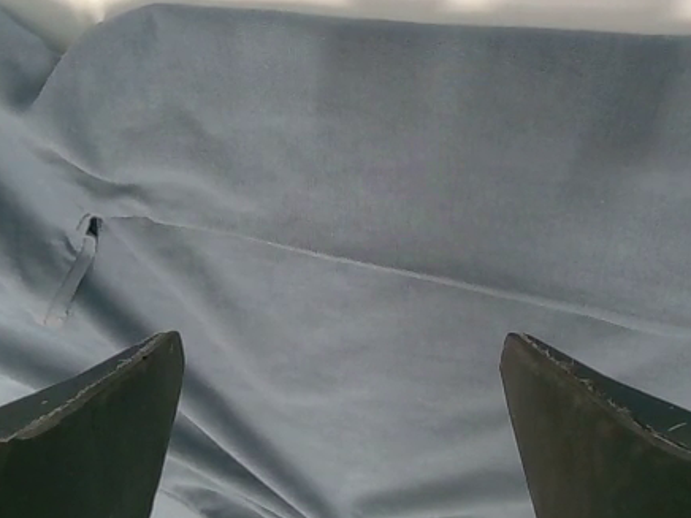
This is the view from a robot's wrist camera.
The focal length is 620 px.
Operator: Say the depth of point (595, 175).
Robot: The distance between the lens and point (595, 175) is 16.2 centimeters.
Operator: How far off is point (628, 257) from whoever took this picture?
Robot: Looking through the camera, point (628, 257) is about 17.1 centimeters away.
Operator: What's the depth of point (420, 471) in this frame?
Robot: The camera sees point (420, 471) at a depth of 26.7 centimeters.
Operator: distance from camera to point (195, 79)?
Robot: From the look of it, point (195, 79) is 19.2 centimeters from the camera.
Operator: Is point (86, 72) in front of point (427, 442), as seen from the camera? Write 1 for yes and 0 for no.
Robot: 1
